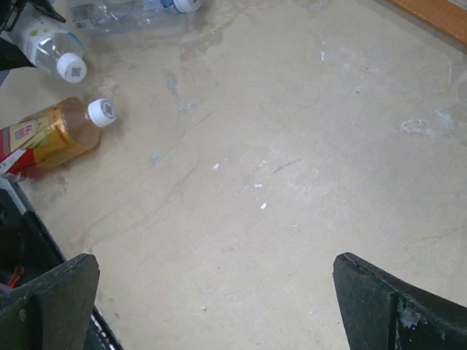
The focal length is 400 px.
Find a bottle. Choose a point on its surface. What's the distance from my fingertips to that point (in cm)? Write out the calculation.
Where the fingertips would meet: pixel (214, 261), depth: about 15.0 cm
Bottle: pixel (51, 46), depth: about 46.3 cm
Ahead = object depth - fingertip depth = 46.3 - 15.0 = 31.3 cm
Right of the fingertips: about -19.3 cm
Down from the fingertips: about -21.6 cm
Total distance = sqrt(ahead^2 + right^2 + down^2) = sqrt(31.3^2 + (-19.3)^2 + (-21.6)^2) = 42.6 cm
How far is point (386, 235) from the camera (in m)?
0.341
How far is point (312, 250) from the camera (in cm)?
36.9
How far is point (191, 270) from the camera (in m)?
0.427
